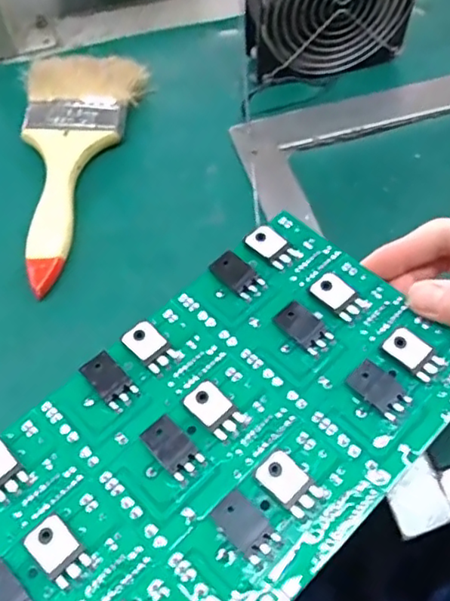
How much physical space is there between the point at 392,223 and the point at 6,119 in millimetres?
290

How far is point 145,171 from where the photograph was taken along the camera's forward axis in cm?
42.7

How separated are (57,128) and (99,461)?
266 millimetres

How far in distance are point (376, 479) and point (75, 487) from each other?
4.81 inches

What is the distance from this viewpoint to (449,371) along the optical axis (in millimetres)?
256

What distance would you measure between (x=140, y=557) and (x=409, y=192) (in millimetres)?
306

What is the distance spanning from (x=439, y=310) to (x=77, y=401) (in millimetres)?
168

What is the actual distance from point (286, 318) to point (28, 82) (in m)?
0.299

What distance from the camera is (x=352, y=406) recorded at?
0.253m

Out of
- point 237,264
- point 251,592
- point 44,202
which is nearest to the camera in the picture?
point 251,592

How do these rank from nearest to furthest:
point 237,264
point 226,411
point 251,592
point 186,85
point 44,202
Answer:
point 251,592, point 226,411, point 237,264, point 44,202, point 186,85

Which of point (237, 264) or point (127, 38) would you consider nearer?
point (237, 264)

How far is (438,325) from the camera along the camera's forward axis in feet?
0.881

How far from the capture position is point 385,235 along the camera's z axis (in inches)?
15.79

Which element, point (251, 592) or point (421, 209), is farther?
point (421, 209)

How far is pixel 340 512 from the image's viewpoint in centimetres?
22.9

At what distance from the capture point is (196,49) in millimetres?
481

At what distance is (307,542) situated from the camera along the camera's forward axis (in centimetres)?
22.5

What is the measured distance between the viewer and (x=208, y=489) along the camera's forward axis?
9.42 inches

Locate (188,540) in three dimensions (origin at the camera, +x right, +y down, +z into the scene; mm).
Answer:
(-14, 93, 229)

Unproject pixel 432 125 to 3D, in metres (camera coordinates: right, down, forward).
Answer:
(0.153, -0.129, 0.431)

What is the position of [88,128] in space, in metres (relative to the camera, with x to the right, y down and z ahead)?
(-0.097, -0.122, 0.423)
